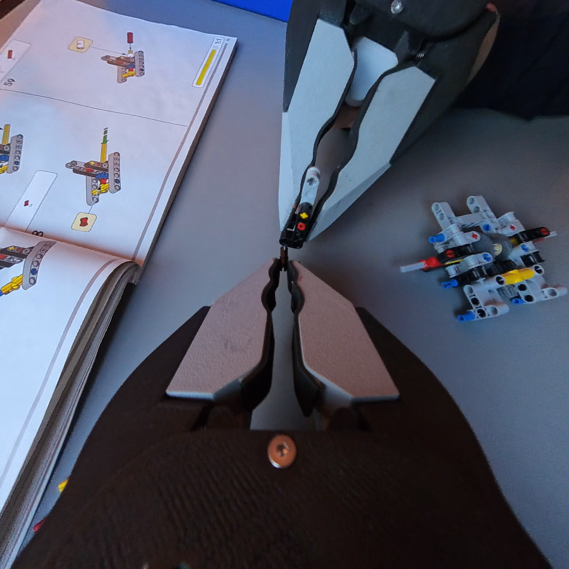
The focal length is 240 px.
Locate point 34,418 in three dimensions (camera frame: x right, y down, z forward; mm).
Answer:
(-119, 64, 114)

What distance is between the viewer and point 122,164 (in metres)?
0.184

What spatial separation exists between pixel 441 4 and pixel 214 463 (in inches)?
7.47

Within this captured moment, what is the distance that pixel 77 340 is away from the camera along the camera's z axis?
0.127m

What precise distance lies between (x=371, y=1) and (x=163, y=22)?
26.4cm

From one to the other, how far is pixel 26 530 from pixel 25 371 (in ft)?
0.247

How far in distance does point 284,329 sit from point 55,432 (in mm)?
132

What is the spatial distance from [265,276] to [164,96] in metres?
0.214

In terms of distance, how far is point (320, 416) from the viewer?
137 mm

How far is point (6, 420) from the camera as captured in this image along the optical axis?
0.114 metres

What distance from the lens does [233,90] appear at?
0.745 feet

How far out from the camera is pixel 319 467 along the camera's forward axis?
47mm

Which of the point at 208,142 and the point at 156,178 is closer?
the point at 156,178

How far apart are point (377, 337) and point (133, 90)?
0.927 ft

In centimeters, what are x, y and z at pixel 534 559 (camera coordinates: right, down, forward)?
(4.2, 4.6, 4.0)

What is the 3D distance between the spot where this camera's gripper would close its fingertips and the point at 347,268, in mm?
52

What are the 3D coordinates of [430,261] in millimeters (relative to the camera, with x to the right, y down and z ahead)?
(98, -16, 161)

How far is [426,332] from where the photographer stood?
0.163 metres

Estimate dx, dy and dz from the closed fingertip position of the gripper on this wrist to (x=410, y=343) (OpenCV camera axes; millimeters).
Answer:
(84, 54, 7)

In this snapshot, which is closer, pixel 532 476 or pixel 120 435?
pixel 120 435

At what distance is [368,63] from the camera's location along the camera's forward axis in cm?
13.3

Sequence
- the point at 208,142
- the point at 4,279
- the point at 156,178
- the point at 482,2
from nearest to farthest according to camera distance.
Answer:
the point at 482,2 < the point at 4,279 < the point at 156,178 < the point at 208,142

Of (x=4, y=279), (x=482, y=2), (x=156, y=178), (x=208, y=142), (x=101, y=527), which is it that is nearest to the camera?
(x=101, y=527)

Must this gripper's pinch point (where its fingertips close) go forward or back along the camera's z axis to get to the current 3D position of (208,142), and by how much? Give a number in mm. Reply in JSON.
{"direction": "forward", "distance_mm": 52}

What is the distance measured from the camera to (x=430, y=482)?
4.5 cm

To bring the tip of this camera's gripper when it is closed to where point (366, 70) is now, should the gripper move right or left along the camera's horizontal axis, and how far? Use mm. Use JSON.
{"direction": "right", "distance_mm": 47}

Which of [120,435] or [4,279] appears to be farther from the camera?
[4,279]
